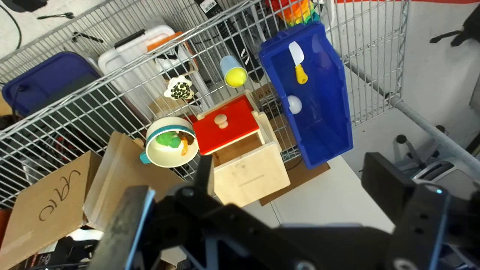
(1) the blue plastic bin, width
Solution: 134 mm
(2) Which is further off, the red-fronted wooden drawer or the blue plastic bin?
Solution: the blue plastic bin
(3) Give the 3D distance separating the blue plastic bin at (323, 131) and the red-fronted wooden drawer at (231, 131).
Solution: 369 mm
